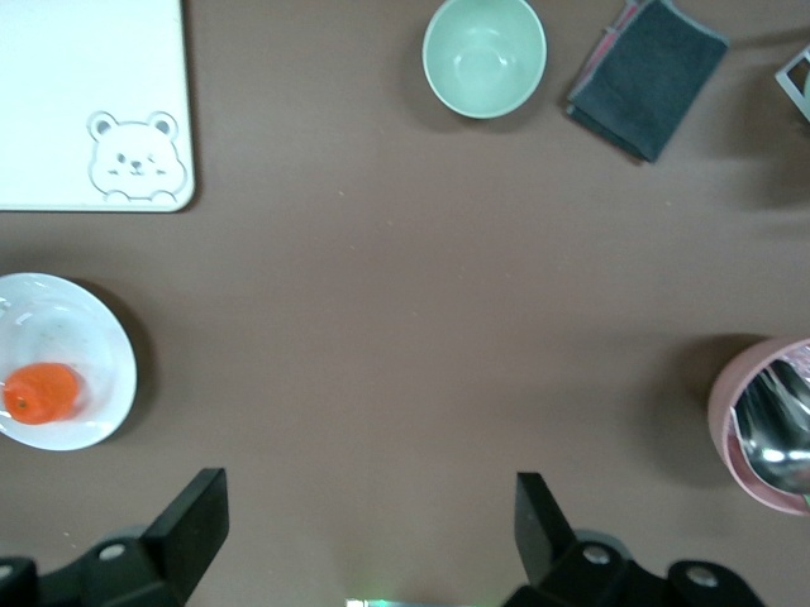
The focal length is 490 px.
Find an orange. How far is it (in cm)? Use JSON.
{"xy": [41, 391], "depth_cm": 57.4}
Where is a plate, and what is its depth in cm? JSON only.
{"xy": [52, 321], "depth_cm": 60.9}
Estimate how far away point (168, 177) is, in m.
0.57
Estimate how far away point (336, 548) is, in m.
0.66
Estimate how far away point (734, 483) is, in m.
0.62
